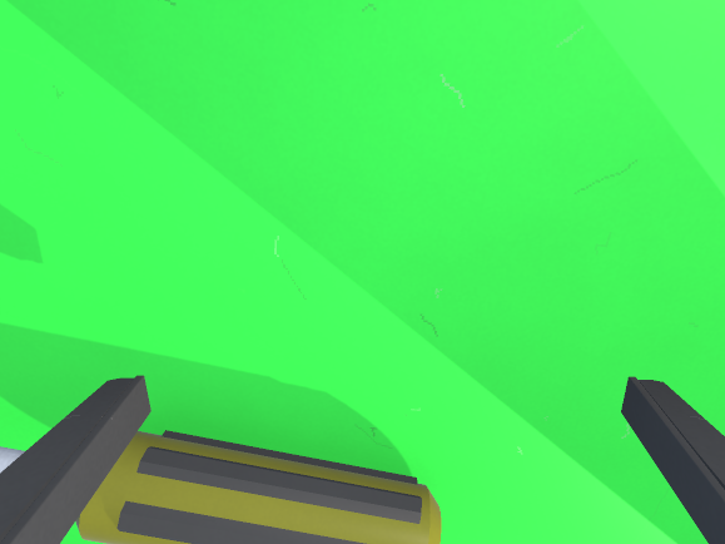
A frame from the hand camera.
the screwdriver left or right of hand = left
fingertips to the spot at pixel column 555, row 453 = 4.6 centimetres
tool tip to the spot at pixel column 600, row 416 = 4.8 centimetres
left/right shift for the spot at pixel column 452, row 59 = 1.0 centimetres to the right
